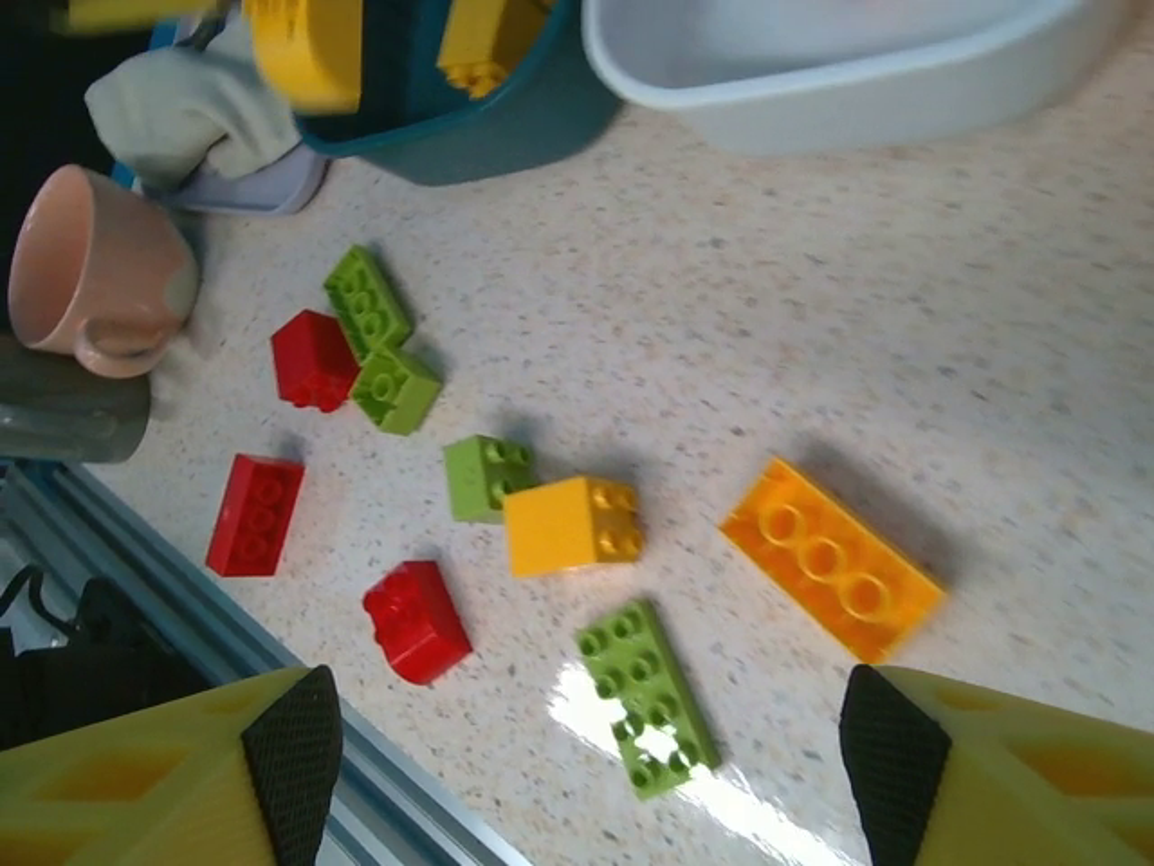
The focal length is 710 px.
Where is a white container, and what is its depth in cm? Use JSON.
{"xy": [983, 58], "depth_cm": 17.0}
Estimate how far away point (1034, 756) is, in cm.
6.8
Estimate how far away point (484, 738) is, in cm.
30.0
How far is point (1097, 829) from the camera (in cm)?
5.5
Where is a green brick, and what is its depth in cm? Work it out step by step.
Location: (662, 738)
Endpoints: (608, 618), (681, 782)
Apparent span = √((681 - 608)² + (782 - 618)²) = 180 px
Physical span ≈ 6.0 cm
Depth = focal length × physical span / apparent span = 710 × 6.0 / 180 = 23.7 cm
